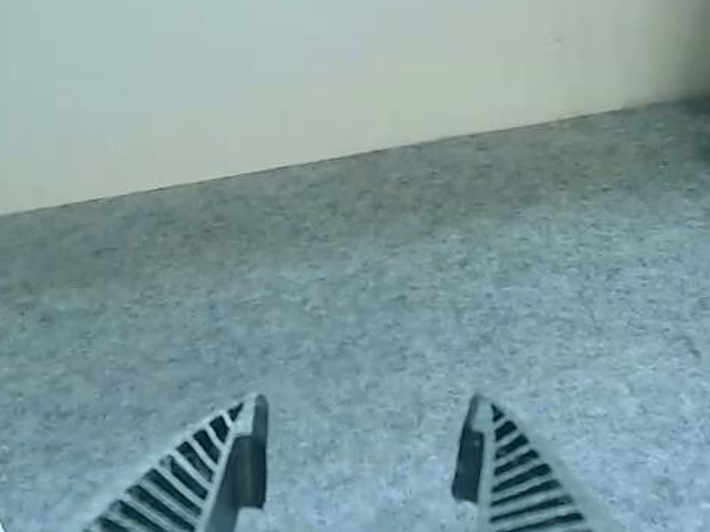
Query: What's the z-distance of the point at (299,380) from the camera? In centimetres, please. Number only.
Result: 33.2
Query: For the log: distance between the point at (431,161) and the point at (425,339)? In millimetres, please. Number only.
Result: 183
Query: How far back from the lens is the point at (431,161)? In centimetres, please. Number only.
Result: 49.1
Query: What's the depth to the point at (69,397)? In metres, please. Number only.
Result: 0.340
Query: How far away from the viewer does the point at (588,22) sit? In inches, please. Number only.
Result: 18.8
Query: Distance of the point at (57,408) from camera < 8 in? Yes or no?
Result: no
